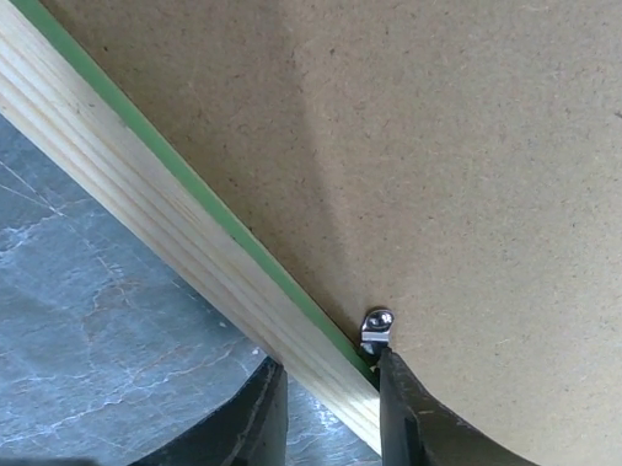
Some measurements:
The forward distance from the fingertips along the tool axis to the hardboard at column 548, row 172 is 1.5 cm.
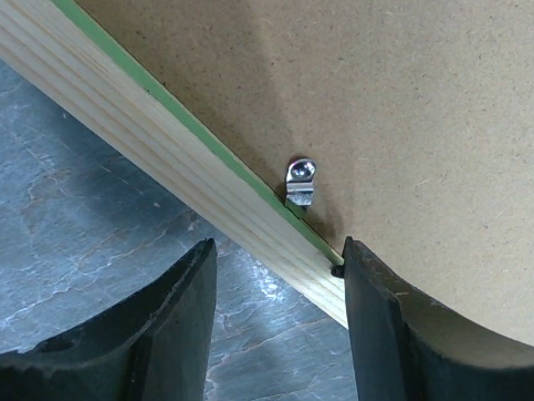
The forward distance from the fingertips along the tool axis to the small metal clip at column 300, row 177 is 0.9 cm.
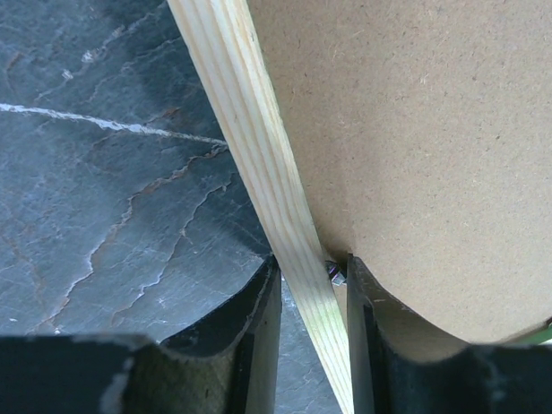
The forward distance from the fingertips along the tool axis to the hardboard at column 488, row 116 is 3.5 cm.
